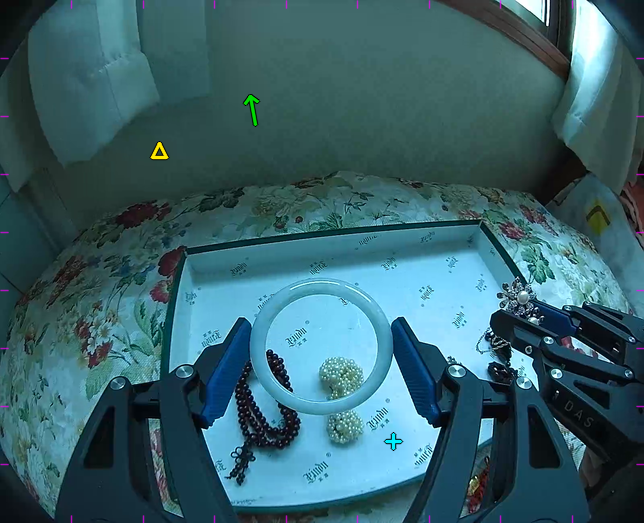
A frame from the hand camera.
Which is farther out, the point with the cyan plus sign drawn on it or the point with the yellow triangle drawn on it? The point with the yellow triangle drawn on it
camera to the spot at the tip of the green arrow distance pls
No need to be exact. 310 millimeters
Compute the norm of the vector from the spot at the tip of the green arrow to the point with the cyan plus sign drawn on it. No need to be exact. 449 millimeters
